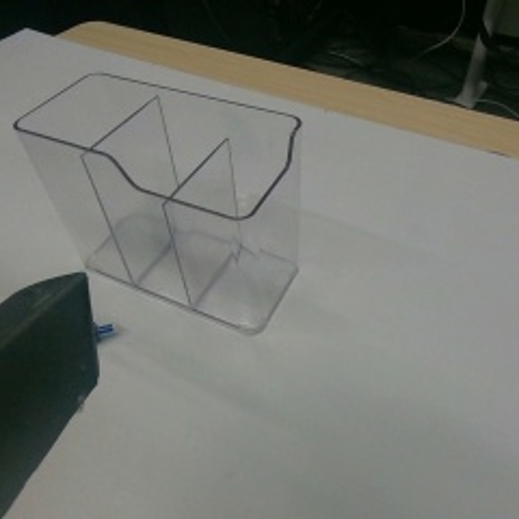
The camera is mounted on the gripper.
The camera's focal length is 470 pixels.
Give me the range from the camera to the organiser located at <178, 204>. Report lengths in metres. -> 0.204 m
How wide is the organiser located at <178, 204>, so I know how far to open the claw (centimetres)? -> 13.7 cm
